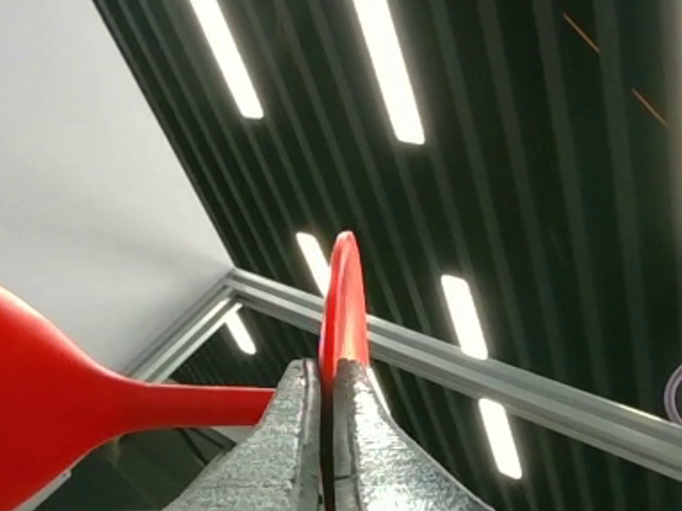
Q: For pixel x=77, y=424 and pixel x=298, y=6, which is farther from the camera?
A: pixel x=298, y=6
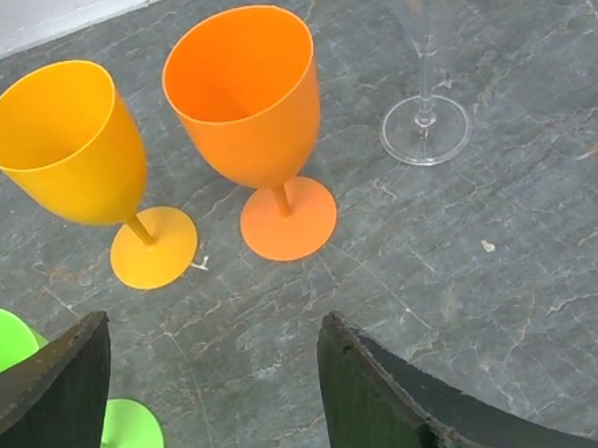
Q: For pixel x=181, y=304 and pixel x=35, y=193, which is farther from the camera?
A: pixel x=181, y=304
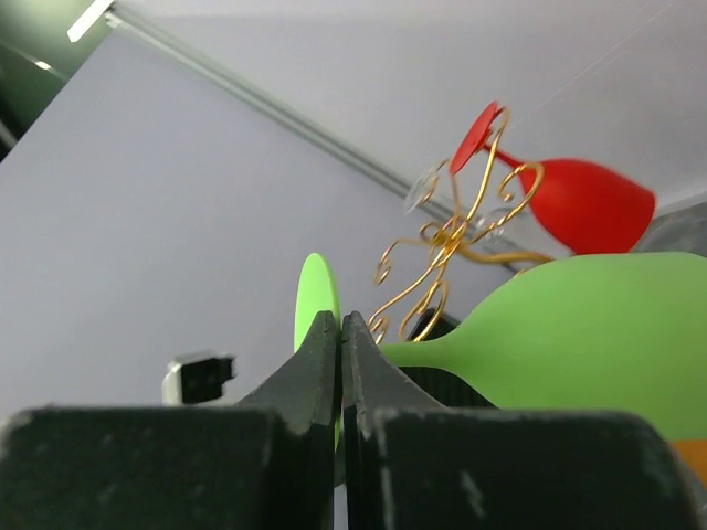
Q: For pixel x=514, y=260 and pixel x=462, y=351, which is farther from the camera?
A: pixel x=514, y=260
